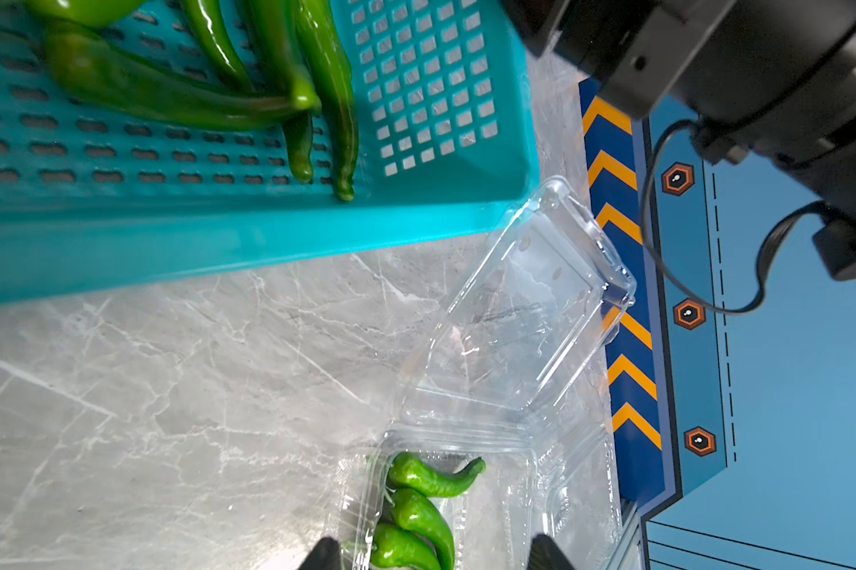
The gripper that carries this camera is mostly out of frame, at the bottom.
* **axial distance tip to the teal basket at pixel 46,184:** 8.7cm.
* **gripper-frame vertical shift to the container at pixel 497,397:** 12.6cm down.
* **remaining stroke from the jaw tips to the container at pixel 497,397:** 24.3cm.
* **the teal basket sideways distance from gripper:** 14.4cm to the left.
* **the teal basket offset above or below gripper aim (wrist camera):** 7.2cm up.
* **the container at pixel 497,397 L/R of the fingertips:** Right.
